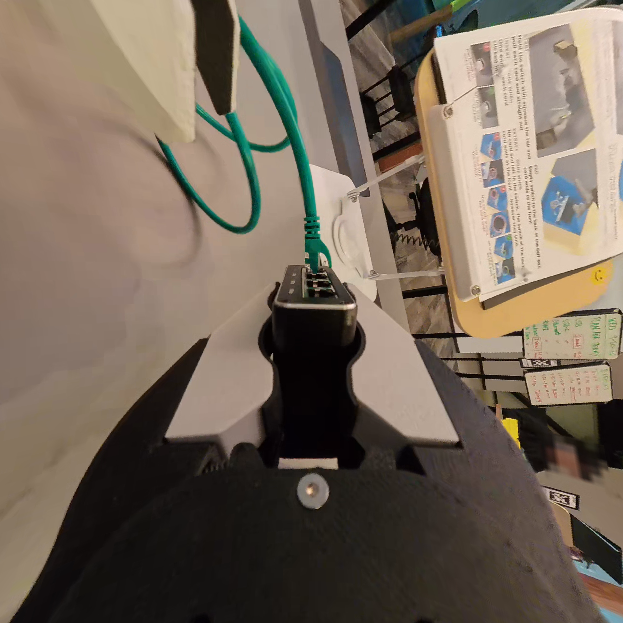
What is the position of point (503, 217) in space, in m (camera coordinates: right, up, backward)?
(0.229, 0.113, -0.312)

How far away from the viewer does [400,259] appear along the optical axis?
2.825m

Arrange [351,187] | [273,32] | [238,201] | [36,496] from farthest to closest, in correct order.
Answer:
[351,187]
[273,32]
[238,201]
[36,496]

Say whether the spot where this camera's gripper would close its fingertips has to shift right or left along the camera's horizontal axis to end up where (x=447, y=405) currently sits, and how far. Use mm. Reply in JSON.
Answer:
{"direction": "right", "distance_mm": 36}

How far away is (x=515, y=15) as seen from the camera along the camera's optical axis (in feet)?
11.512

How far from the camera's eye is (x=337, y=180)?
0.431 meters

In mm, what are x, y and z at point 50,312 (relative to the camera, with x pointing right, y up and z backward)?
(-149, -1, -149)

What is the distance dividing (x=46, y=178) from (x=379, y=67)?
3906 mm

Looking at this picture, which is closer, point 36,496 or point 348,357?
point 348,357

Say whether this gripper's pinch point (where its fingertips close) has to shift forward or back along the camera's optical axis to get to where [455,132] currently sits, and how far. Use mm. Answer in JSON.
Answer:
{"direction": "forward", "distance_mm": 116}

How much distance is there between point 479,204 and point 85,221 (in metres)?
0.368

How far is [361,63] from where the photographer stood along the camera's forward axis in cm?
245.5

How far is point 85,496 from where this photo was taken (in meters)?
0.052

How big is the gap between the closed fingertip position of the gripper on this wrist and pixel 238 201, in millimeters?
169

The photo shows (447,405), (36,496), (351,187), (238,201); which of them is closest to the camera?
(447,405)

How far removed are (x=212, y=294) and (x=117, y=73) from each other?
7.65 inches

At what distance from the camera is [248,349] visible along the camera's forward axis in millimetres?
88

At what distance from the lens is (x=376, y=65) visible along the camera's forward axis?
280.9cm

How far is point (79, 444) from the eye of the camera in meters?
0.153

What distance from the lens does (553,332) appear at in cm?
119.2

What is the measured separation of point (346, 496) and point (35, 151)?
0.766ft

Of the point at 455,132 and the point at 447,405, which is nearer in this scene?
the point at 447,405

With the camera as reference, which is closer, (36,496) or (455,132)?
(36,496)

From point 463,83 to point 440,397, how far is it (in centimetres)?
35.7

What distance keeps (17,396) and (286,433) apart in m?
0.150

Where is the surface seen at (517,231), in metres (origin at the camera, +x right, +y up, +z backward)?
(0.252, 0.097, -0.319)

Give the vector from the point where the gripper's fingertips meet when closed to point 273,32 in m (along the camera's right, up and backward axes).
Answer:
(-0.050, 0.353, -0.192)
